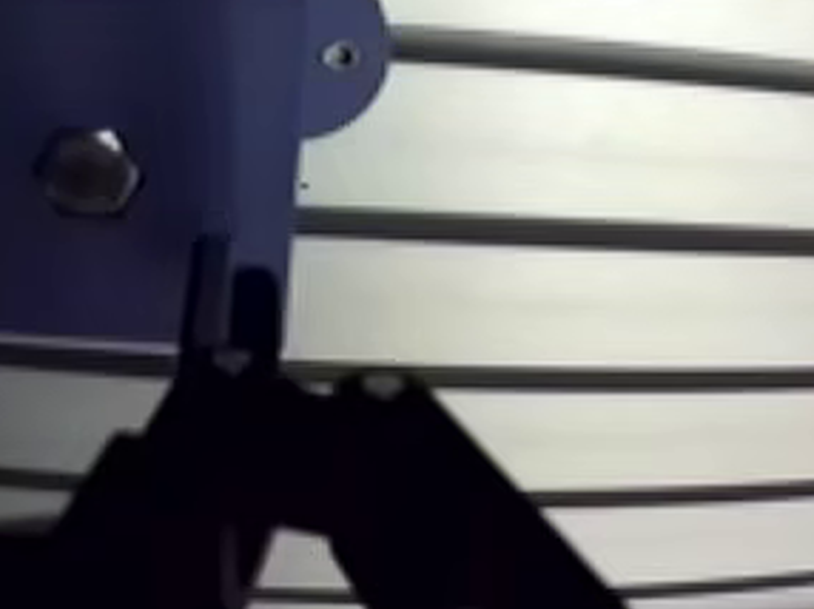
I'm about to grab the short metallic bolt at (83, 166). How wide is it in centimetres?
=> 1.8
